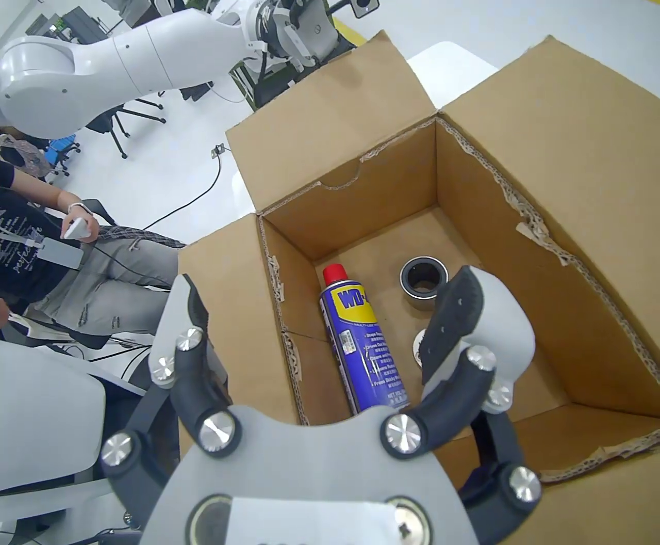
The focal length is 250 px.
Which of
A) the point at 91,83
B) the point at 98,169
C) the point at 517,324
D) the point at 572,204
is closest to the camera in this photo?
the point at 517,324

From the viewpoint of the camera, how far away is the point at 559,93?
7.44 inches

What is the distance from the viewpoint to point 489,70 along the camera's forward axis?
1.411 feet

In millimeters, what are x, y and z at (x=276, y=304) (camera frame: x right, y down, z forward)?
(-50, 40, 246)

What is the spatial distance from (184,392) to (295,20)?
34.9 cm

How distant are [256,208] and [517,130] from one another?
274 millimetres

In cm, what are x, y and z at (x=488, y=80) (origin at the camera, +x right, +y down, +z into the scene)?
(16.2, -18.5, 22.9)

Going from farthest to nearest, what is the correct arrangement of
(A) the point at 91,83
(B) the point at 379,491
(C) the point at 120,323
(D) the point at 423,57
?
(C) the point at 120,323
(D) the point at 423,57
(A) the point at 91,83
(B) the point at 379,491

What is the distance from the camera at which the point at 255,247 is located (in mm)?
276

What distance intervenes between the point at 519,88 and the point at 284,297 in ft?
0.990

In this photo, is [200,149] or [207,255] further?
[200,149]

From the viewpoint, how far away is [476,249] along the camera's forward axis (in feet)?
1.052

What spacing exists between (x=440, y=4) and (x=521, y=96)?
2.349 metres

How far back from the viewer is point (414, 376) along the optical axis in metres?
0.307

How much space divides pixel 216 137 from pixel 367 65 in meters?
1.972

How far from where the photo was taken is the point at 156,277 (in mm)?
822

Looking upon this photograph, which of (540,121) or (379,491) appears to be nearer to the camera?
(379,491)

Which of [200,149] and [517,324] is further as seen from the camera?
[200,149]

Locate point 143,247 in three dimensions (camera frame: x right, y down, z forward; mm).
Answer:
(-614, -57, 800)

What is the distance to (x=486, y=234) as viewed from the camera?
0.268 m

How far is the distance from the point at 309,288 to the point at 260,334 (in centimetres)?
12.4

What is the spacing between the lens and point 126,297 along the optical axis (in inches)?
29.84

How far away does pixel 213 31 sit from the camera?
30.4 cm
